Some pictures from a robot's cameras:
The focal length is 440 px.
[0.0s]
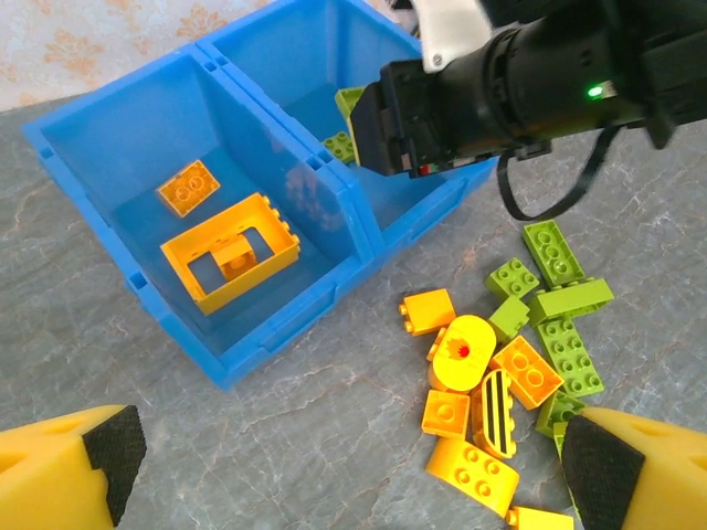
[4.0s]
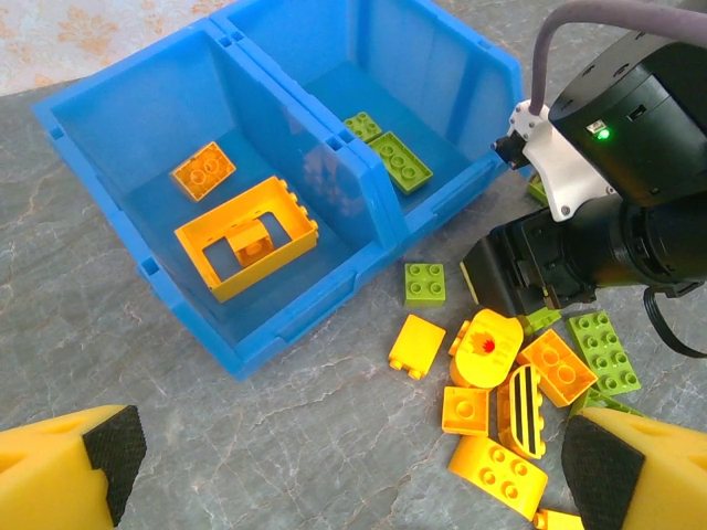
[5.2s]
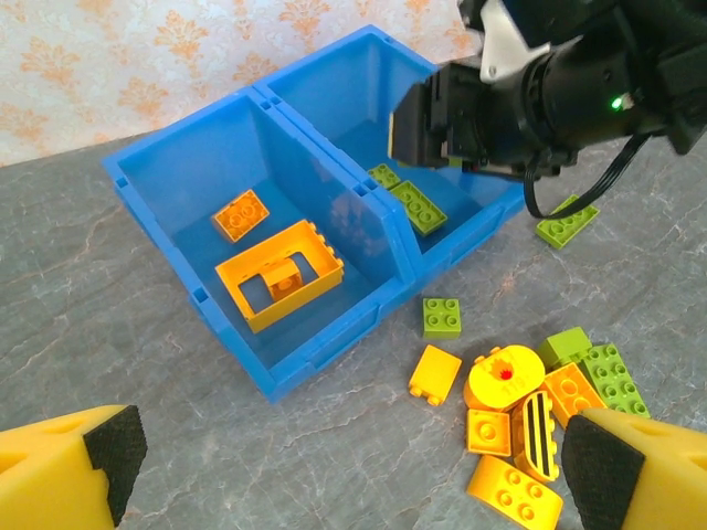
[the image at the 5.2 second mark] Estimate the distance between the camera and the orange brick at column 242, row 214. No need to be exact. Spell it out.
forty-four centimetres
